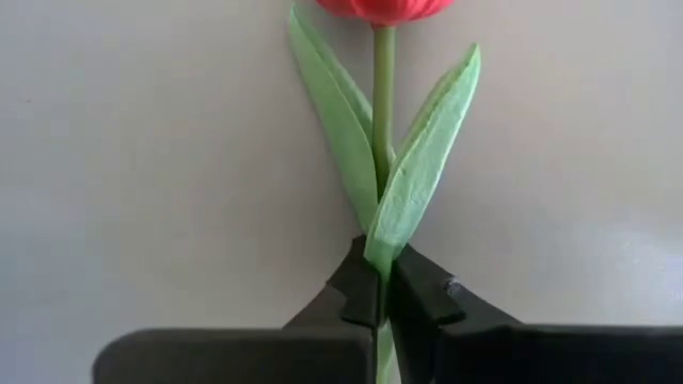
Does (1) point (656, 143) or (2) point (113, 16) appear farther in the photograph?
(1) point (656, 143)

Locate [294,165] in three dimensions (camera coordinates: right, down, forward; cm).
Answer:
(-1.4, -0.8, 9.7)

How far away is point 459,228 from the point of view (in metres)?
0.107

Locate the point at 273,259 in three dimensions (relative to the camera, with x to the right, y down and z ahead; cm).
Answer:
(-2.2, 2.0, 10.5)

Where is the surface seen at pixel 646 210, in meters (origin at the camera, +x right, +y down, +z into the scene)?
(0.099, 0.005, 0.112)

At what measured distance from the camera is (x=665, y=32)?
0.298ft

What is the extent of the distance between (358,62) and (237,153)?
0.040 meters

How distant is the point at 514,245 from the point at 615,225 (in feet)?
0.114

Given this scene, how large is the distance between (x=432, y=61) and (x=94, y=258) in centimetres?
11.2

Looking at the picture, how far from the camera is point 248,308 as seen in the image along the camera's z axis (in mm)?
110

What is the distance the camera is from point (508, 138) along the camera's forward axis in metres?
0.098

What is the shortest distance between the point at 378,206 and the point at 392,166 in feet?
0.034

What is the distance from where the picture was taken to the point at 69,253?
10.1cm

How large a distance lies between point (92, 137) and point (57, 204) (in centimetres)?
2.4

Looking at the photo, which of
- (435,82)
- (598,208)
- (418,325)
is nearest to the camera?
(418,325)

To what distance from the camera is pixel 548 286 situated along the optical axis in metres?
0.120

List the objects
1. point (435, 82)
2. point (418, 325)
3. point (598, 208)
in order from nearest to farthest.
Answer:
1. point (418, 325)
2. point (435, 82)
3. point (598, 208)

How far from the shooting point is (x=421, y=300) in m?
0.066

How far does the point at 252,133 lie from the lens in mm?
93

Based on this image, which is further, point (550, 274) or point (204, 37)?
point (550, 274)

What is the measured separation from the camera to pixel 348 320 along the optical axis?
0.195 ft

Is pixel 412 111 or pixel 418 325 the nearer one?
pixel 418 325

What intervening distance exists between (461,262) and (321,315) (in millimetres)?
66
